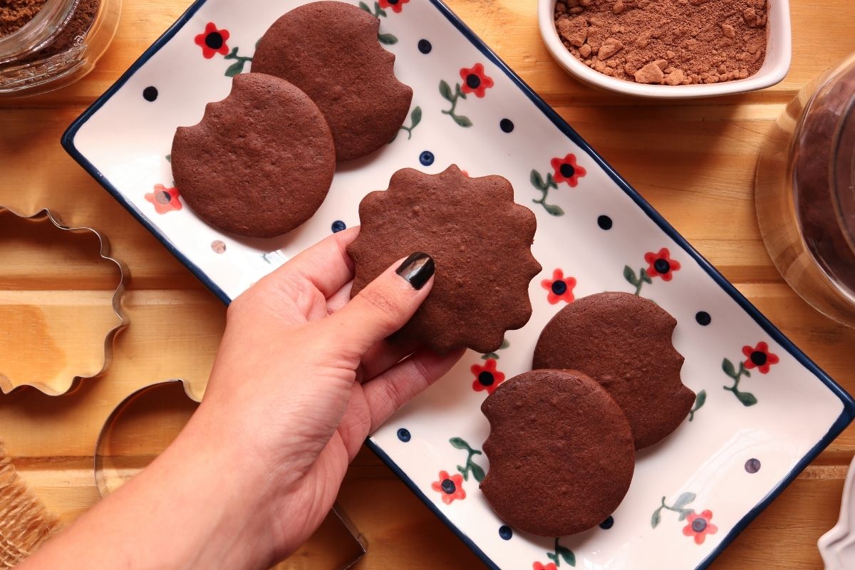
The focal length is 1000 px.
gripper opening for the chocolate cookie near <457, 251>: 80 millimetres
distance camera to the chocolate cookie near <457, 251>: 409 millimetres
